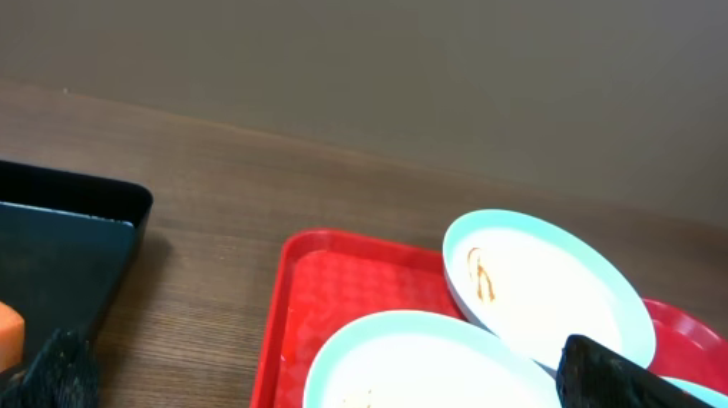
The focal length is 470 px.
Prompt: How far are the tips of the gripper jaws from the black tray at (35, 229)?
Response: about 33.2 cm

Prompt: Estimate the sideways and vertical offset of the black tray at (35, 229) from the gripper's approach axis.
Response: 21.8 cm left; 10.2 cm down

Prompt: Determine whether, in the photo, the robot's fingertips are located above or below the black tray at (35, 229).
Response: below

